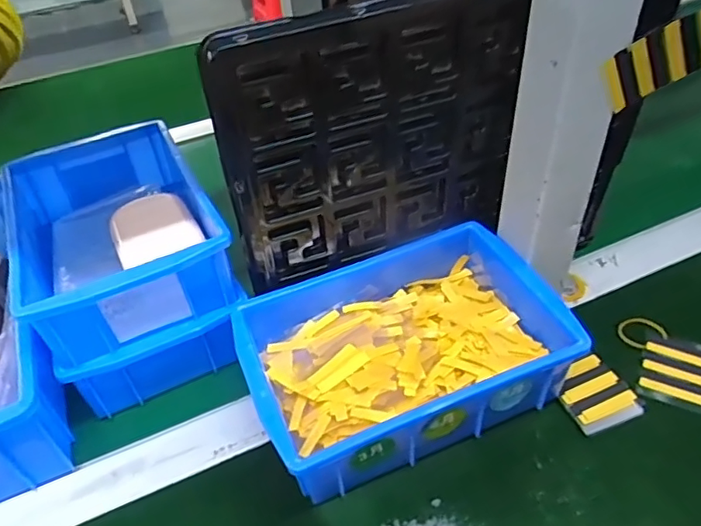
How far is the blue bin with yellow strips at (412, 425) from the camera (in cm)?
38.1
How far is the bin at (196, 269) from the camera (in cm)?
41.6
